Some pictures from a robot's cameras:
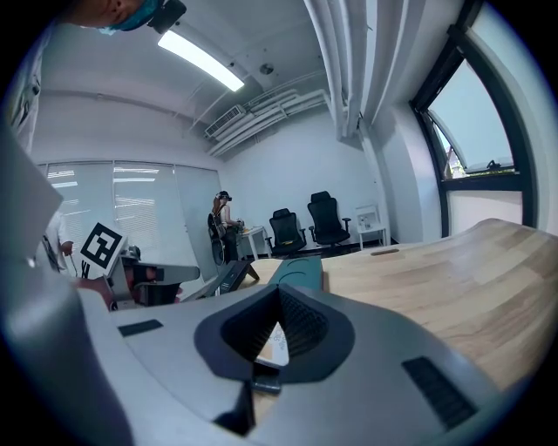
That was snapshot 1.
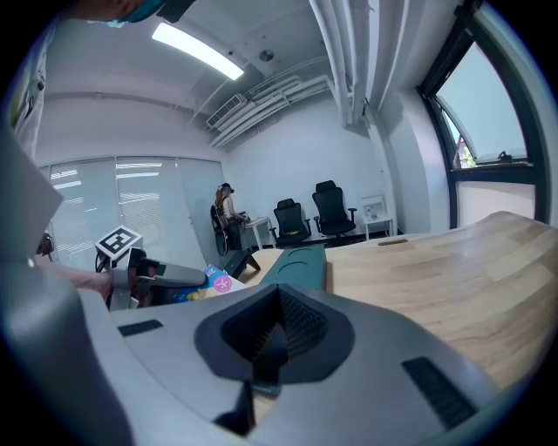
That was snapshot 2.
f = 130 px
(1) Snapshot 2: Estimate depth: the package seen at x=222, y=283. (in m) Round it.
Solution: 0.2 m
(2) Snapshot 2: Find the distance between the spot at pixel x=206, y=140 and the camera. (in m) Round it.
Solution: 2.7 m
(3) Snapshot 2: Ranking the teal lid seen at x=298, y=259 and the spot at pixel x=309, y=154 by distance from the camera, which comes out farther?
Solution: the spot at pixel x=309, y=154
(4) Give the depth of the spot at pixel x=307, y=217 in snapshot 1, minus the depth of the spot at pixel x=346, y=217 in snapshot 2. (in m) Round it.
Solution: 0.4 m
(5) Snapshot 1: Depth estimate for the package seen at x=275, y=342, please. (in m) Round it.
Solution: 0.2 m
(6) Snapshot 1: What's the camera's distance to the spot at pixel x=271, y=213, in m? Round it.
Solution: 2.8 m
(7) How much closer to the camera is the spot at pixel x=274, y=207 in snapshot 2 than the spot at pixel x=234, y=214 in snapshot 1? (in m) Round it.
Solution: 0.5 m
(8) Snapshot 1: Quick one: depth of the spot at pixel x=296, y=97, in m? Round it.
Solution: 1.8 m
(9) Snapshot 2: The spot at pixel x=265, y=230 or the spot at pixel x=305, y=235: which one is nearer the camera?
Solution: the spot at pixel x=305, y=235
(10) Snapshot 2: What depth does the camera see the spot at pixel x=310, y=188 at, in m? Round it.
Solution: 2.4 m
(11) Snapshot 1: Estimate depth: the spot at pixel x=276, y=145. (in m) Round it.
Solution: 2.6 m
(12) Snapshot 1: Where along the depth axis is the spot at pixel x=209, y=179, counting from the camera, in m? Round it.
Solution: 2.8 m
